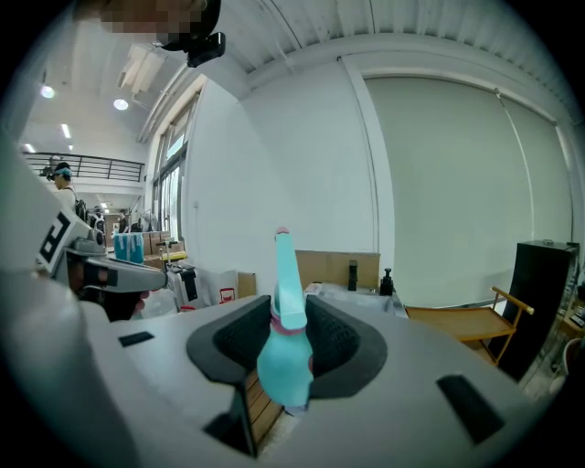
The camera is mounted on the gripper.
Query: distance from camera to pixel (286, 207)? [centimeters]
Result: 101.3 centimeters
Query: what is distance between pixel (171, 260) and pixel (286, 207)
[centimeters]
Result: 178.2 centimeters
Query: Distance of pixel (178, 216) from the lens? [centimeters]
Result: 234.5 centimeters
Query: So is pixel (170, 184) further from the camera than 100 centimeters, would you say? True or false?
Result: True
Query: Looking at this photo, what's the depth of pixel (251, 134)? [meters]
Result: 1.130 meters
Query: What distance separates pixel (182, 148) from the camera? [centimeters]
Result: 219.1 centimeters
